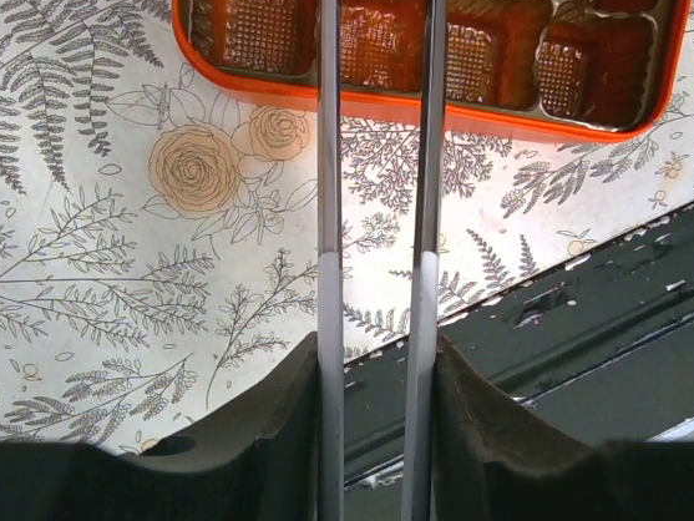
Q: Tell me the distance from the viewpoint to the point at (x=120, y=106). Answer in metres. Roughly is fine.
A: about 0.24 meters
Q: Tell me the distance from the viewpoint to the point at (x=487, y=52). Answer in metres. Roughly is fine.
A: about 0.24 meters
Q: Tell me the distance from the viewpoint to the point at (x=583, y=228). Answer in metres. Roughly is fine.
A: about 0.27 meters
